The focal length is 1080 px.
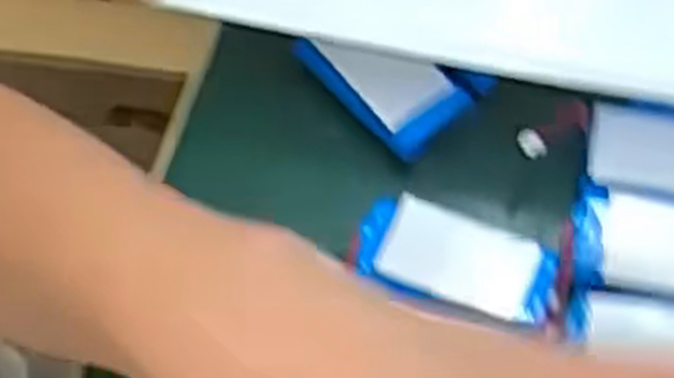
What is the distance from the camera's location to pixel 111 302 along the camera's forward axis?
0.932 ft

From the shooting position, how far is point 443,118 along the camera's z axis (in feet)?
1.31

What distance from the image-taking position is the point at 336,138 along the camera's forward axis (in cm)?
41.2

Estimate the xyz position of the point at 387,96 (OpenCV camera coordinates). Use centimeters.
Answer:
(1.8, -3.3, 39.0)

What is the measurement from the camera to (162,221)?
0.983 feet

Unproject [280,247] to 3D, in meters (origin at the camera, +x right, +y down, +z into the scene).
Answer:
(-0.015, 0.015, 0.284)

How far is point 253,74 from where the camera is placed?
41.8 centimetres

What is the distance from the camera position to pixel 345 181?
1.354 feet

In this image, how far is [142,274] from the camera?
288 mm

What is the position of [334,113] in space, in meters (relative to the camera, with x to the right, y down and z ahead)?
(-0.001, -0.028, 0.410)

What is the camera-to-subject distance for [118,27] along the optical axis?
713mm

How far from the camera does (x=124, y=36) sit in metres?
0.70
